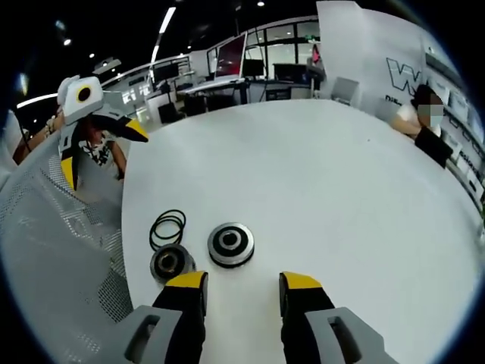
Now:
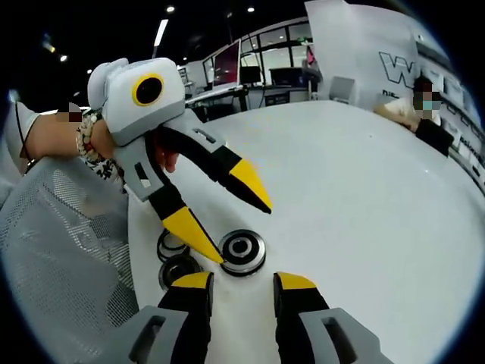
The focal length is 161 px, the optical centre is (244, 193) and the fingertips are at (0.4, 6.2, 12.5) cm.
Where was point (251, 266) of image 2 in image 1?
[239, 258]
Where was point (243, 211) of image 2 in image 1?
[234, 204]
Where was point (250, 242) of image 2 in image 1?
[239, 235]
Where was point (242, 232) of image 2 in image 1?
[232, 225]
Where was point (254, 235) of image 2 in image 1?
[243, 228]
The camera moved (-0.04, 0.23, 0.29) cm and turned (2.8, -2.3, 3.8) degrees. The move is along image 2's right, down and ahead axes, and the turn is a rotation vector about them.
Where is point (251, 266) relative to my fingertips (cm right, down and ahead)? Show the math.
Match in image 1: (239, 258)
Lens distortion: small
With the camera's turn undone = (239, 258) rotated by (-2.8, 2.3, -3.8) degrees = (250, 267)
Parallax in x = 250 - 251 = -1 px, too small to triangulate
Depth by eye ≈ 12.1 cm
Right of the camera ≈ 0.6 cm
Down from the camera ≈ 5.9 cm
From the fingertips = (right, down, depth) - fingertips = (0.6, 5.9, 12.1) - (0.4, 6.2, 12.5) = (0.2, -0.3, -0.4) cm
Between the fingers? yes
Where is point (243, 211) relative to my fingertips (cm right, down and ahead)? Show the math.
Match in image 1: (234, 204)
Lens distortion: small
With the camera's turn undone = (234, 204) rotated by (-2.8, 2.3, -3.8) degrees = (241, 212)
Parallax in x = 241 - 243 = -2 px, too small to triangulate
Depth by eye ≈ 19.0 cm
Right of the camera = (x - centre x) · depth / focal length = (243 - 244) · 19.0 / 161 = -0.1 cm
Down from the camera = (y - centre y) · depth / focal length = (211 - 193) · 19.0 / 161 = 2.1 cm
From the fingertips = (right, down, depth) - fingertips = (-0.1, 2.1, 19.0) - (0.4, 6.2, 12.5) = (-0.5, -4.1, 6.5) cm
Between the fingers? no
